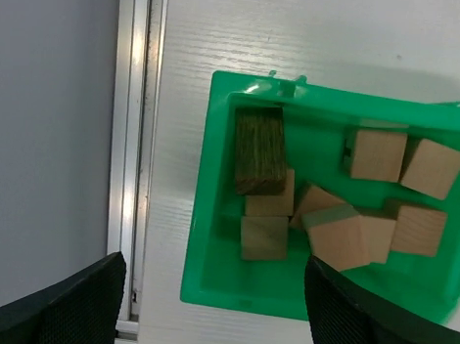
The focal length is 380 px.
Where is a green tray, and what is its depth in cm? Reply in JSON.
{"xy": [428, 286], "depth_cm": 24.7}
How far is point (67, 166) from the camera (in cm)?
24.9
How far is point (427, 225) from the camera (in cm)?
23.4
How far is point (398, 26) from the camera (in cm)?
23.6
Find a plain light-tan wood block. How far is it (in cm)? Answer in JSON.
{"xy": [432, 164], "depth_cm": 22.3}
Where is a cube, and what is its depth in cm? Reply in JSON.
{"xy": [378, 150], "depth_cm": 22.2}
